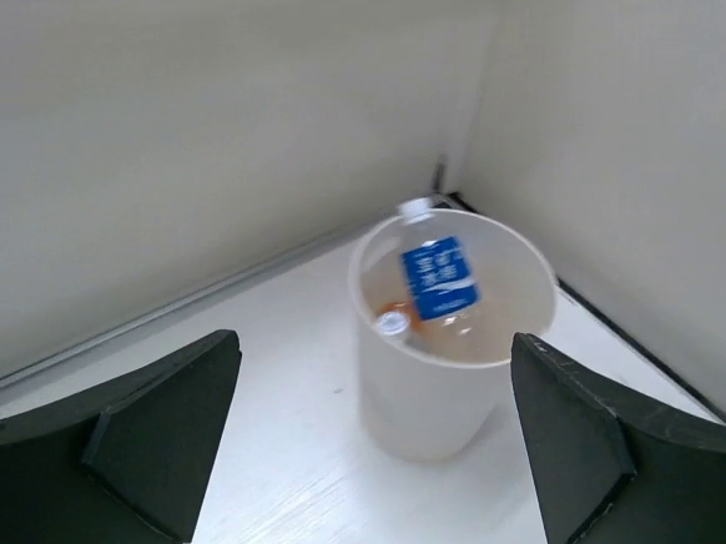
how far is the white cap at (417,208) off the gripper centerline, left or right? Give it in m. right by 0.032 m
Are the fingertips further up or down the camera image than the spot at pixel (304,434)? up
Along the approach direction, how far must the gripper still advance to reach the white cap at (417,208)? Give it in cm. ~30.6 cm
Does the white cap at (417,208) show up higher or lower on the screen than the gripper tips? higher
